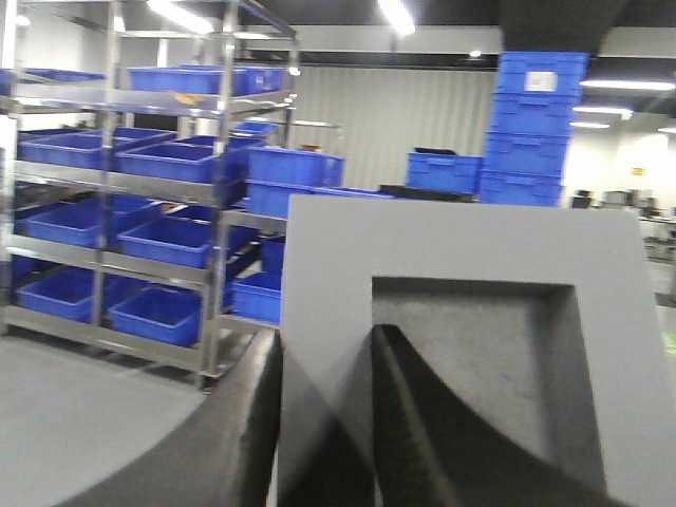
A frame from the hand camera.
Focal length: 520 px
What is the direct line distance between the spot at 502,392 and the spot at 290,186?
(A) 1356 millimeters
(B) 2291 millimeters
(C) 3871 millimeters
(B)
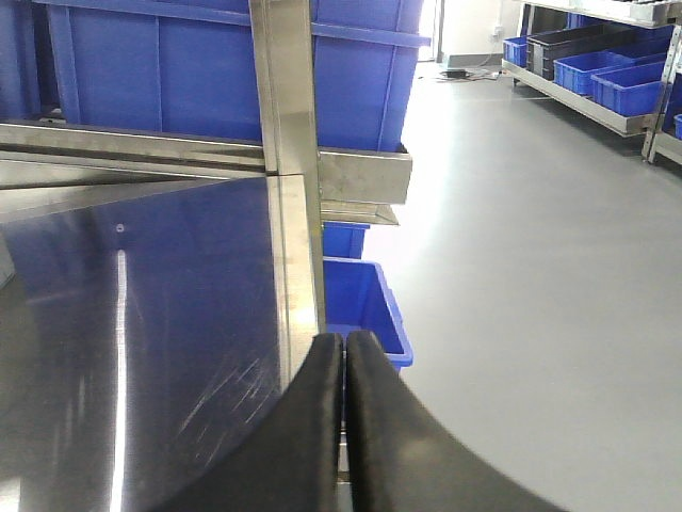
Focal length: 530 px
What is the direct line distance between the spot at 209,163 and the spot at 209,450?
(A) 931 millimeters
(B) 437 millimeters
(B)
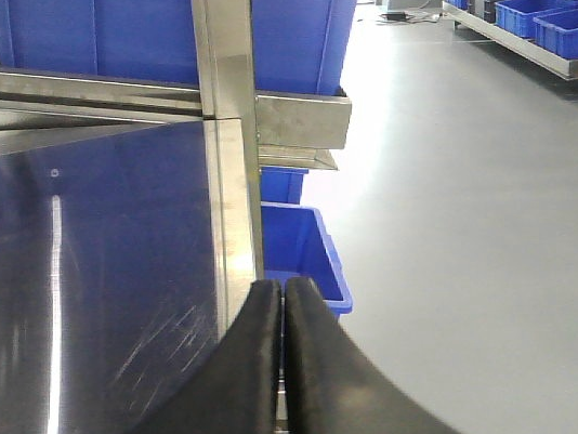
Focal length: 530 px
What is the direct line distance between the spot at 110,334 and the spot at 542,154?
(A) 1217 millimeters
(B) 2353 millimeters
(B)
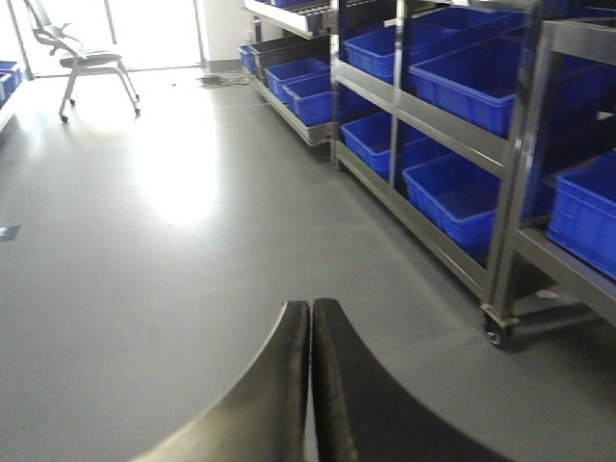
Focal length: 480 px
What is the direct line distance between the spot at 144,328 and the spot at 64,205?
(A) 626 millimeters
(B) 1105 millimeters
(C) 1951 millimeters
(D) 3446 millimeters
(B)
